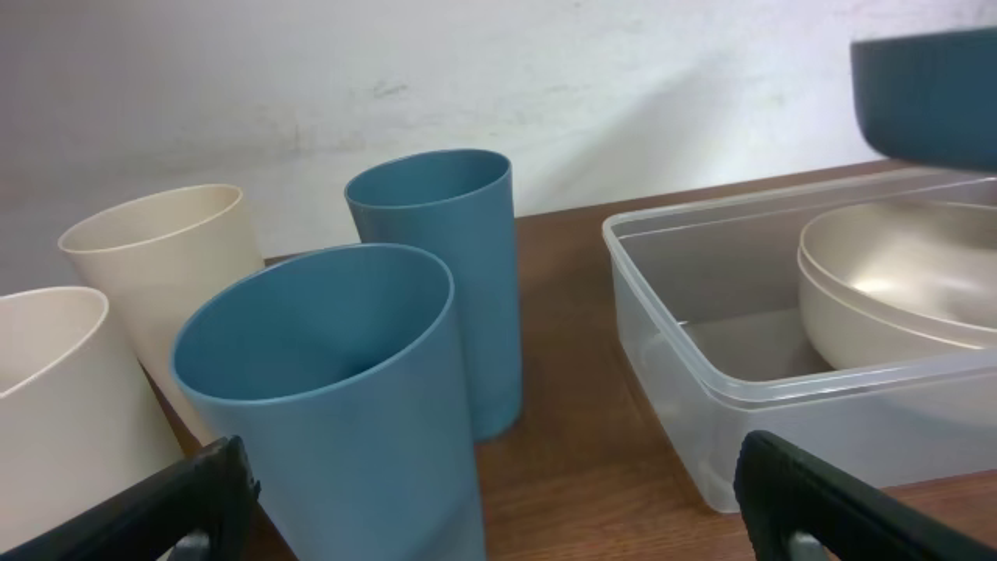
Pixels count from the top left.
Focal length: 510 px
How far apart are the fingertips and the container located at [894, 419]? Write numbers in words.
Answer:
twenty-three centimetres
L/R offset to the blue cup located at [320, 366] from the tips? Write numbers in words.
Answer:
left: eight centimetres
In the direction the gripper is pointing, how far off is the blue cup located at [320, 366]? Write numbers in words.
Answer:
twelve centimetres
